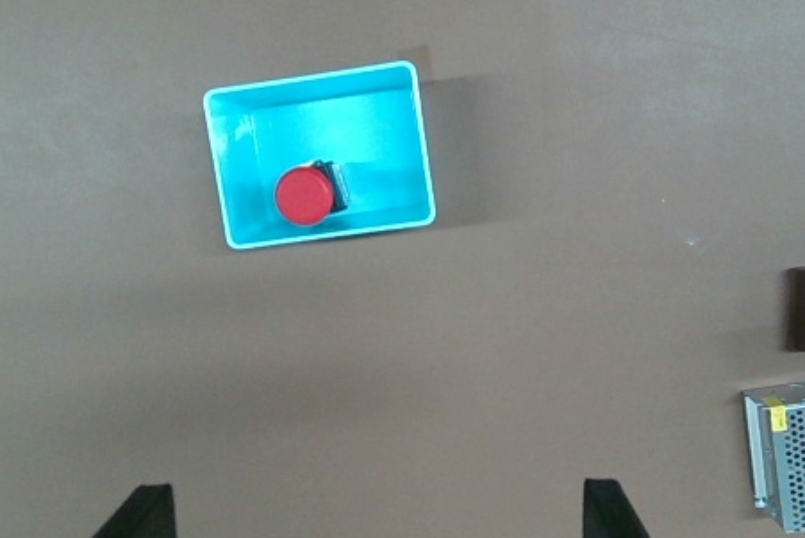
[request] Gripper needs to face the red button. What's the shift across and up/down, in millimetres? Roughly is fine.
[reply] 70 millimetres to the left, 64 millimetres up.
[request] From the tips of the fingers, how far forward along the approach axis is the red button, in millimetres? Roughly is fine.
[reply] 295 millimetres.
